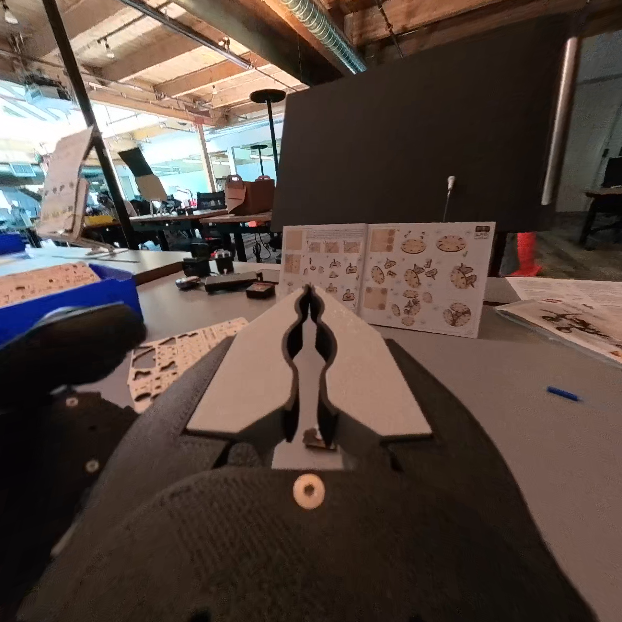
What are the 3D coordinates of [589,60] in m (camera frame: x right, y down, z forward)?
(4.587, -4.138, 4.304)

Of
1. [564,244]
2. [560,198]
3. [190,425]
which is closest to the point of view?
[190,425]

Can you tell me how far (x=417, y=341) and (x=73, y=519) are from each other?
15.21 inches

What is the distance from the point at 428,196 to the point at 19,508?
514 mm

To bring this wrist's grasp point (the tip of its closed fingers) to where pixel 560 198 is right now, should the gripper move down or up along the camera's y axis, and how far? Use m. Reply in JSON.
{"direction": "up", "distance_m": 2.102}

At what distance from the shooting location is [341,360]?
8.5cm

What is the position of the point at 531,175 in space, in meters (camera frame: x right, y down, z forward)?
(0.306, -0.188, 0.362)

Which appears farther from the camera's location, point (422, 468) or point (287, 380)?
point (287, 380)

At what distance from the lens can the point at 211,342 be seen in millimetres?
427

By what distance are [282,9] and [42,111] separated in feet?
14.437

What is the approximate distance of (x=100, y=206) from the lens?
3.693m

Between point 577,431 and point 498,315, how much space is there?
0.245 m

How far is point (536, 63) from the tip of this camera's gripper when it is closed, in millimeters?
490

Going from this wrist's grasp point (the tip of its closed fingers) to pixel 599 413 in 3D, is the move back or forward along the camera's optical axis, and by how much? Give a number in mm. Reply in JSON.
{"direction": "forward", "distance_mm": 102}

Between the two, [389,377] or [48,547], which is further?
[48,547]

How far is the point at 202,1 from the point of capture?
243.1 cm

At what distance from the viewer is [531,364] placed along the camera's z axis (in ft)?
1.070

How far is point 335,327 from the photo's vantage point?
0.331 ft

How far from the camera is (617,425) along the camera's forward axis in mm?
242

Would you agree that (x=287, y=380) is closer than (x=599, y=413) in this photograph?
Yes

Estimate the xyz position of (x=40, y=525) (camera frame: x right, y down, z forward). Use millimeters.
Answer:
(-120, 95, 116)

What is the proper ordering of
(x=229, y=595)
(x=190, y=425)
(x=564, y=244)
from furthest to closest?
(x=564, y=244), (x=190, y=425), (x=229, y=595)

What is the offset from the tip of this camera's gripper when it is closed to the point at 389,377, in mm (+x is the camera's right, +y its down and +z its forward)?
(24, 35, -73)

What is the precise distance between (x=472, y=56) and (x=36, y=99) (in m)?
6.688

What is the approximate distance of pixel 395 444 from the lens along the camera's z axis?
0.203 ft

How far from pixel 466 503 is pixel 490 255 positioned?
0.413 m

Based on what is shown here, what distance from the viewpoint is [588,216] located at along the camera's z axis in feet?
10.515
